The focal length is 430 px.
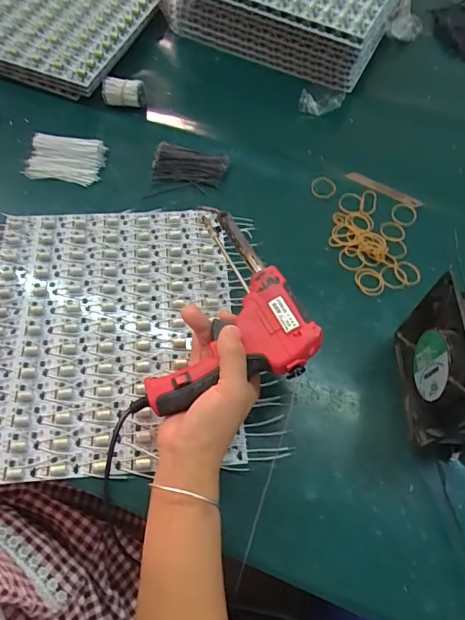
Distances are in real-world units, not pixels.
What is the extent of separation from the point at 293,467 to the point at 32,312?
0.295 m

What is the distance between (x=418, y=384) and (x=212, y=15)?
598 millimetres

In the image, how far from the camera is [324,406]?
0.409 m

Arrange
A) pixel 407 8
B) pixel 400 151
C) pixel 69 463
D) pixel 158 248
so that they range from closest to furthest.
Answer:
pixel 69 463
pixel 158 248
pixel 400 151
pixel 407 8

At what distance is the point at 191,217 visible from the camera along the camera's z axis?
0.508 meters

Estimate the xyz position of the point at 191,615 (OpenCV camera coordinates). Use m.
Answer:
(-0.029, 0.214, 0.298)

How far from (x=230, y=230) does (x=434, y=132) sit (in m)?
0.373

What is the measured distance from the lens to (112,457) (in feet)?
1.214

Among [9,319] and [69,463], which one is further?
[9,319]

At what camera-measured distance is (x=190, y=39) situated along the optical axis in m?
0.671

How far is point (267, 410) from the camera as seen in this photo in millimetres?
398

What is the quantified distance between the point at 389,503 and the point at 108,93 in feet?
1.924

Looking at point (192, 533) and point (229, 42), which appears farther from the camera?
point (229, 42)

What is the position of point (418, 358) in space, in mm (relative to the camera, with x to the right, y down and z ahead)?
(167, 44, 391)

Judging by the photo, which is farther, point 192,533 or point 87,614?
point 87,614

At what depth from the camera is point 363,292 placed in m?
0.475

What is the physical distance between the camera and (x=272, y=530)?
35.2cm

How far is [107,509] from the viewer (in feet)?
1.518

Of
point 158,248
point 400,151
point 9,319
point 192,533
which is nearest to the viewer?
point 192,533

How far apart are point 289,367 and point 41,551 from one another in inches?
11.05

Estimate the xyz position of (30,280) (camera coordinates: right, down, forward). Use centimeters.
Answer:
(-21.2, -3.1, 45.2)

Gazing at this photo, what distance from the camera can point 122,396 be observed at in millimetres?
396

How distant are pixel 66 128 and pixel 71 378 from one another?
1.188 feet
